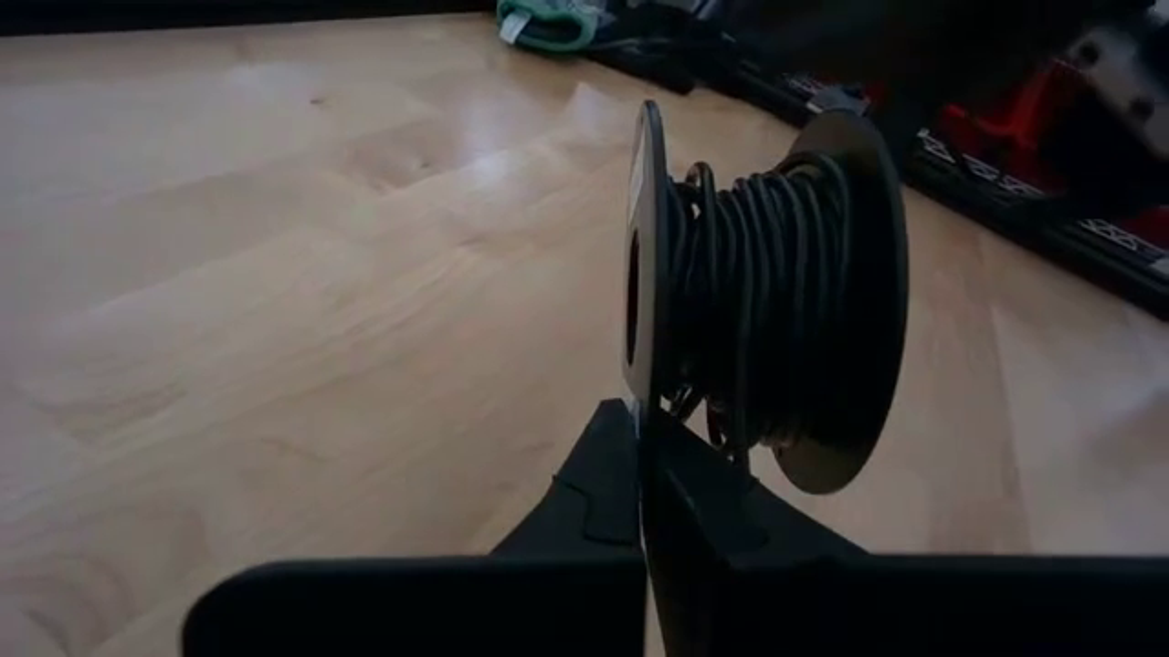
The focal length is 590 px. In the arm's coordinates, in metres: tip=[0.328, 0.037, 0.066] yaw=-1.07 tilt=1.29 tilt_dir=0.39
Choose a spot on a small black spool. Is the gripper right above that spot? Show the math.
Small black spool: pixel (822, 457)
Going straight down, the gripper lands at: (642, 436)
Gap right in the picture ≈ 0.027 m
Gap up in the picture ≈ -0.008 m
Picture right, in the arm's axes = (cos(yaw), sin(yaw)) = (cos(-1.07), sin(-1.07)) = (0.480, -0.877)
Picture up, in the arm's axes = (-sin(yaw), cos(yaw)) = (0.877, 0.480)
Move = gap right × picture right + gap up × picture up = 0.027 × (0.480, -0.877) + (-0.008) × (0.877, 0.480) = (0.006, -0.028) m
Goal = tip + move = (0.328, 0.037) + (0.006, -0.028) = (0.334, 0.009) m
Distance to move = √(0.006² + (-0.028)²) = 0.029 m
Lined up (within 0.02 m)? 0.029 ≥ 0.02, so no
